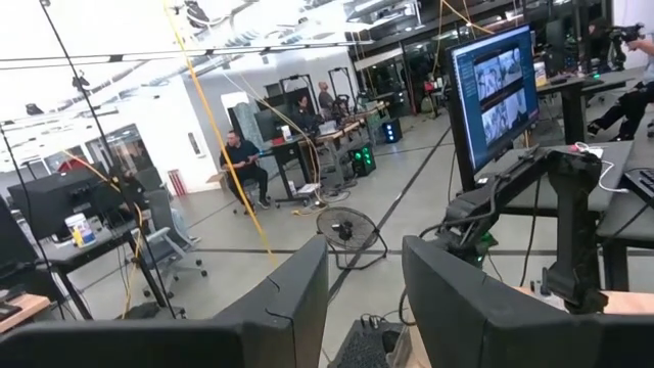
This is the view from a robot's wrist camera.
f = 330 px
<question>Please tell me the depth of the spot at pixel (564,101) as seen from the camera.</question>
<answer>3.16 metres</answer>
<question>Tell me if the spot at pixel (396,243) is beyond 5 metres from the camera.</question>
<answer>no</answer>
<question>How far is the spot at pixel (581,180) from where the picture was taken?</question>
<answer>0.62 metres</answer>
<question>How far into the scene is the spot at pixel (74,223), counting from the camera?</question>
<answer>2.20 metres</answer>
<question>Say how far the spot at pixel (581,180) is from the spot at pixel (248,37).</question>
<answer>5.72 metres</answer>
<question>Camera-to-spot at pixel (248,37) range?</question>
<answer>5.45 metres</answer>
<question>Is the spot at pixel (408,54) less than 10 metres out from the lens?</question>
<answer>yes</answer>
